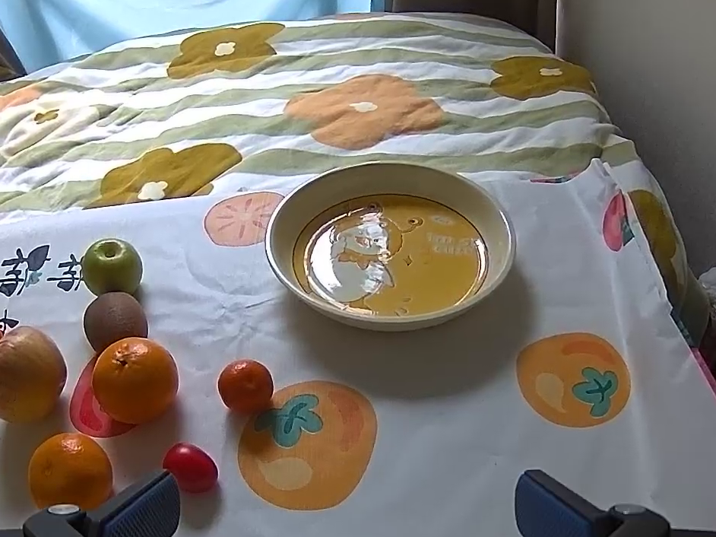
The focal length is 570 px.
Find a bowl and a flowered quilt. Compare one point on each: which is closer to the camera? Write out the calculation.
Bowl: at (388, 247), depth ~ 47.6 cm
Flowered quilt: at (249, 110), depth ~ 101.0 cm
Comparison: 47.6 < 101.0
Answer: bowl
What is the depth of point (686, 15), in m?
0.804
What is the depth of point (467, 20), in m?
1.297
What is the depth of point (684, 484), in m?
0.302
